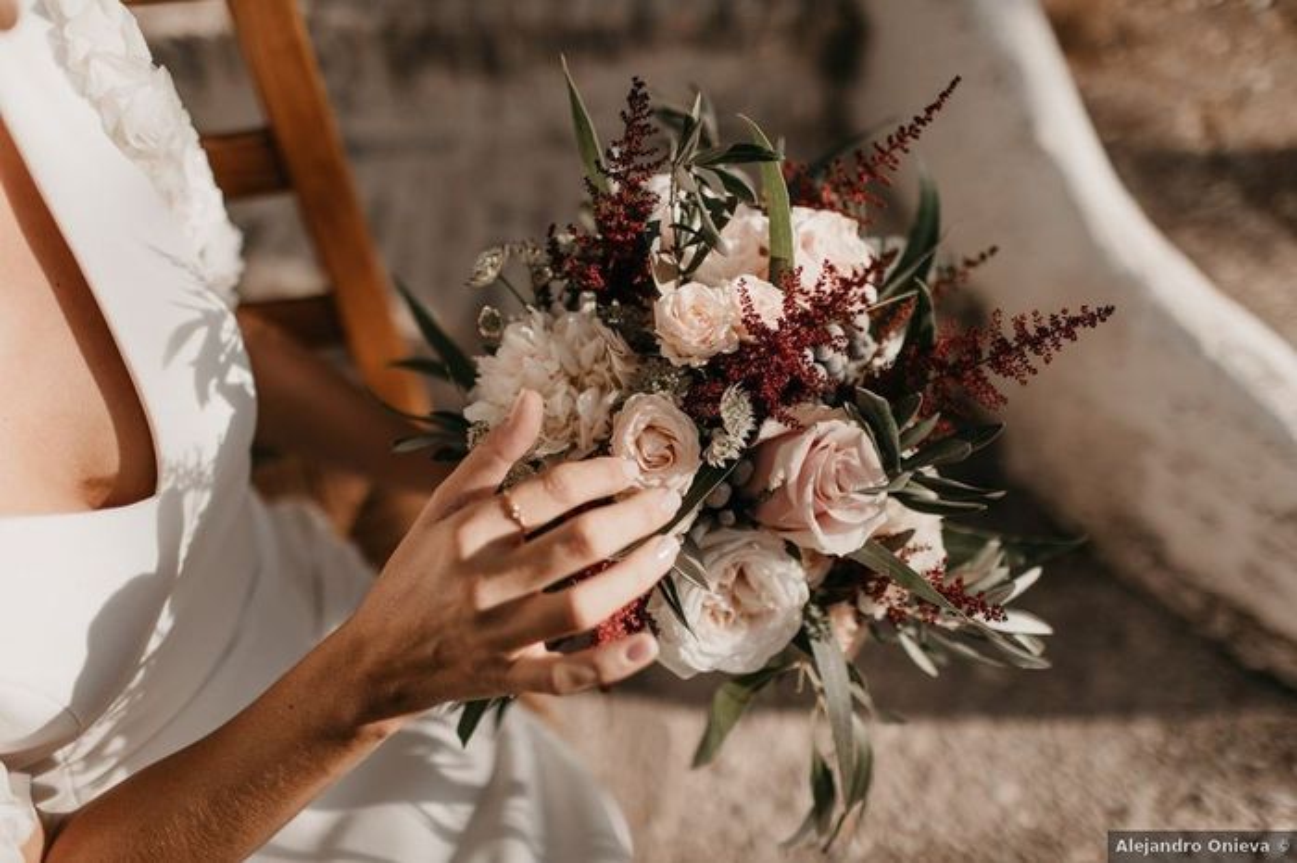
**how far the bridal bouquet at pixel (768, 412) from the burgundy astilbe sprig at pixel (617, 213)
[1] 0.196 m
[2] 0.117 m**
2

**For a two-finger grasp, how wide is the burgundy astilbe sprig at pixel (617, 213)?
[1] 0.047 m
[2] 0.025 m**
1

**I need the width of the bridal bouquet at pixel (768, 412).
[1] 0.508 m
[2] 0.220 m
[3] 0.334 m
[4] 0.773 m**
3

